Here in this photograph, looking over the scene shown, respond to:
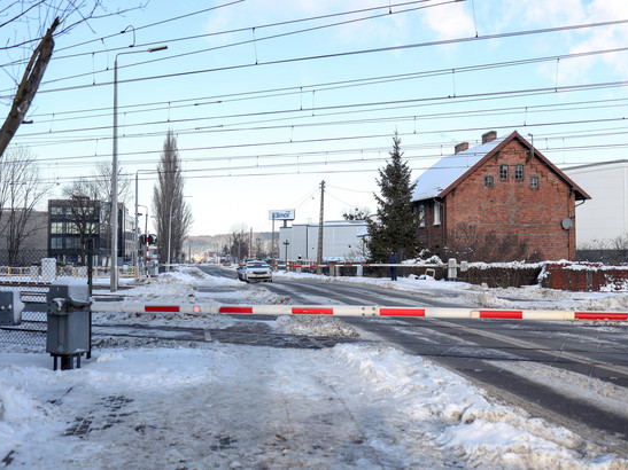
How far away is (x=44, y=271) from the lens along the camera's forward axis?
118 feet

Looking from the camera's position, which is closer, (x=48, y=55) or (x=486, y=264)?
(x=48, y=55)

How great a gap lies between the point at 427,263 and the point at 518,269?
724 cm

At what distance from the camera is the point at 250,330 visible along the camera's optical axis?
11.7m

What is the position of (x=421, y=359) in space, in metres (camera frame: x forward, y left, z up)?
(7.74, -1.58, -1.83)

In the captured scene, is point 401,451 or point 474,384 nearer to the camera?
point 401,451

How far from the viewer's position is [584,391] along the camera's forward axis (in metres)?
6.40

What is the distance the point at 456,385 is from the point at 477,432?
1497 mm

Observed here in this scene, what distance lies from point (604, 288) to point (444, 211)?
46.0ft

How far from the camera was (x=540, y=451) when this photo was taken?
396cm

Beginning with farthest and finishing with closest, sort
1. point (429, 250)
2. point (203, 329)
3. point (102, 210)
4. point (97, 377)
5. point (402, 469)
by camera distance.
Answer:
1. point (102, 210)
2. point (429, 250)
3. point (203, 329)
4. point (97, 377)
5. point (402, 469)

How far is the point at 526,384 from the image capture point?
674cm

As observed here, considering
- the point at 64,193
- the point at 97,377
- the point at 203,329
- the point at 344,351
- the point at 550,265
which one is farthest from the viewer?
the point at 64,193

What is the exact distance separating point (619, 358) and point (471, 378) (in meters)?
3.46

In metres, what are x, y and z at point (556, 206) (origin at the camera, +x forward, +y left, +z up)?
(38.86, -17.86, 2.07)

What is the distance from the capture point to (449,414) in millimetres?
5053

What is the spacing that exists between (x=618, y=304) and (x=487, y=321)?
212 inches

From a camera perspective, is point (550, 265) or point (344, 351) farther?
point (550, 265)

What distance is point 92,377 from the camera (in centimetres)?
637

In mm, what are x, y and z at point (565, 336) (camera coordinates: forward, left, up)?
(11414, -5444, -2200)

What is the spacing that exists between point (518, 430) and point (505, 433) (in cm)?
14

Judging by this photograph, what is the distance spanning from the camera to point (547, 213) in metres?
38.7

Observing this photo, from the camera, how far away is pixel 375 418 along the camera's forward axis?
16.7 feet
